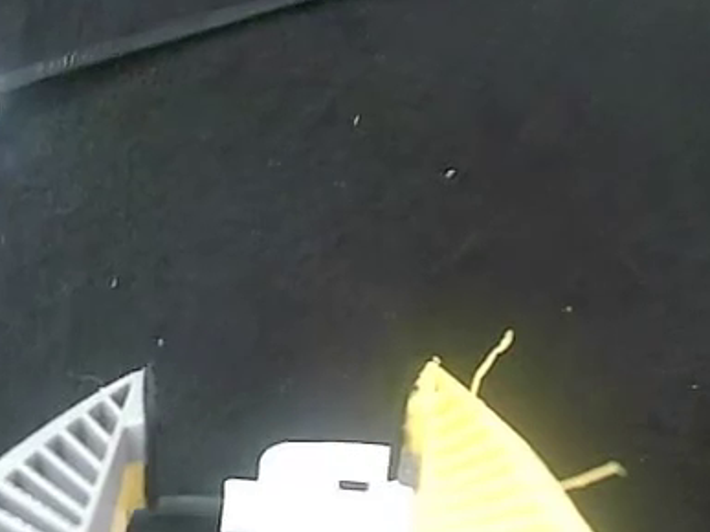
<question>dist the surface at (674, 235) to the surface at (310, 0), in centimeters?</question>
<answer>about 11.9 centimeters</answer>
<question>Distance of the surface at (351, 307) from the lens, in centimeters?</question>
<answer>about 20.8 centimeters</answer>
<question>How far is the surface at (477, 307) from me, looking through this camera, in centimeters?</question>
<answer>about 21.8 centimeters</answer>
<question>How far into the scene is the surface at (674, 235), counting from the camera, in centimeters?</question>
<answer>about 24.3 centimeters</answer>
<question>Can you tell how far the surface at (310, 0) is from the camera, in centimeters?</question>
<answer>about 23.6 centimeters</answer>
